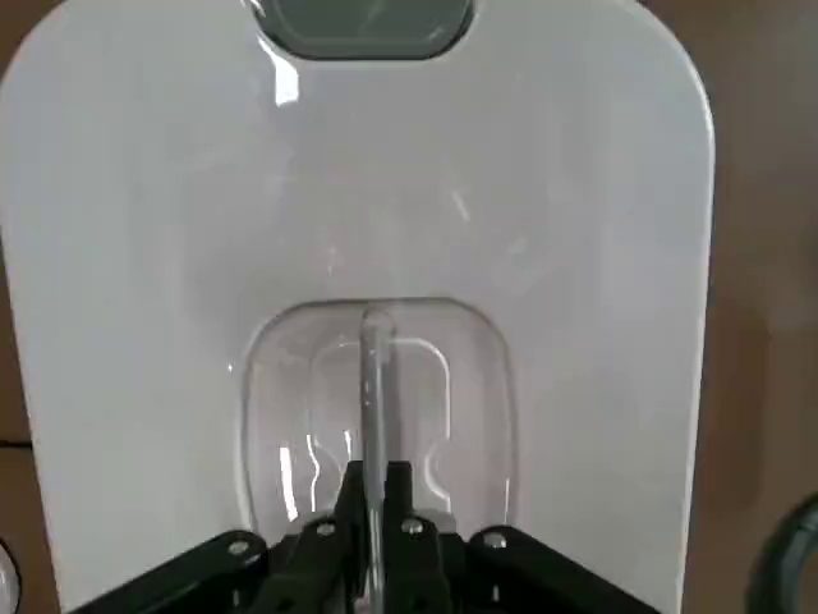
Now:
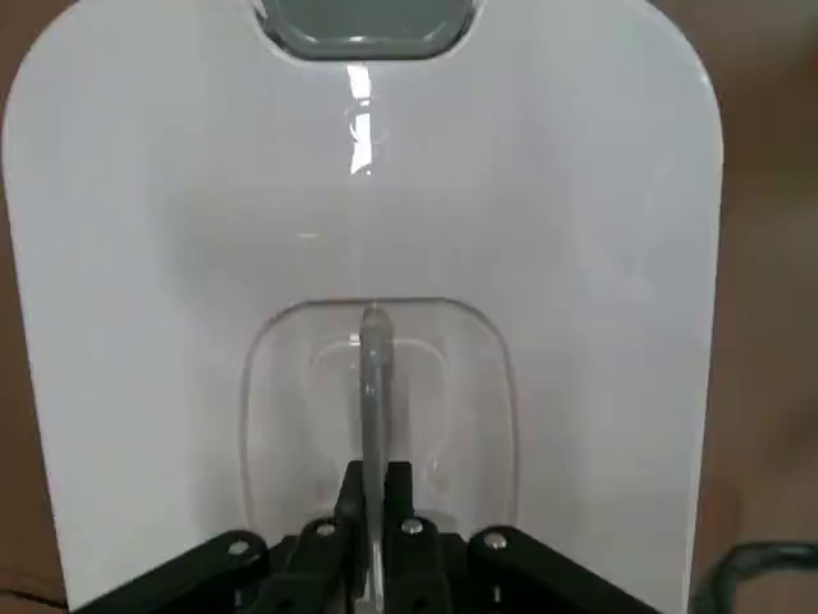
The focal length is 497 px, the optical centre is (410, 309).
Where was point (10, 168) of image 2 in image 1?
out of view
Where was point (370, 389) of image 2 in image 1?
moved
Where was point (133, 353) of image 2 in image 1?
out of view
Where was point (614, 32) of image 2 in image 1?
out of view
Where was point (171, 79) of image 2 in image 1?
out of view
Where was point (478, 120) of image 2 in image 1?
out of view
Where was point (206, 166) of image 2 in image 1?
out of view
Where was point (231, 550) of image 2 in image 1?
on the gripper
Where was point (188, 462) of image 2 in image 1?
out of view
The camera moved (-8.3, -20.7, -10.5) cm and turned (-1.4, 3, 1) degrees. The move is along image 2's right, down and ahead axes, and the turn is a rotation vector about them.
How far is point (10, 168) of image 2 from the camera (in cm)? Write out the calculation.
Same point in image 1: out of view, so can't triangulate
Estimated depth ≈ 15.0 cm
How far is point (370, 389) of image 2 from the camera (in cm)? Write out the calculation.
Same point in image 1: it moved, so can't triangulate
Estimated depth ≈ 15.7 cm
